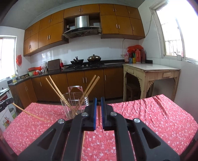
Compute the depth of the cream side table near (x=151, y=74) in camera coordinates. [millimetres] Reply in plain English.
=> The distance between the lens and the cream side table near (x=151, y=74) is 664 mm.
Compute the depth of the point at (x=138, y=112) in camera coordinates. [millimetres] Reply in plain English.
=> The distance between the lens and the point at (x=138, y=112) is 373 mm.
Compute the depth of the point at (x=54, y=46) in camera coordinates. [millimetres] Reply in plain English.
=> The distance between the lens and the point at (x=54, y=46) is 1719 mm.
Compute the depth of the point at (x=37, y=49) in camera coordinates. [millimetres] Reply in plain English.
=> The distance between the lens and the point at (x=37, y=49) is 1453 mm.
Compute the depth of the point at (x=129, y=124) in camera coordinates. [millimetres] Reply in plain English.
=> The distance between the lens and the point at (x=129, y=124) is 67 mm.
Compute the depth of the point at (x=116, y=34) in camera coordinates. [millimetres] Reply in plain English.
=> The distance between the lens and the point at (x=116, y=34) is 1474 mm.
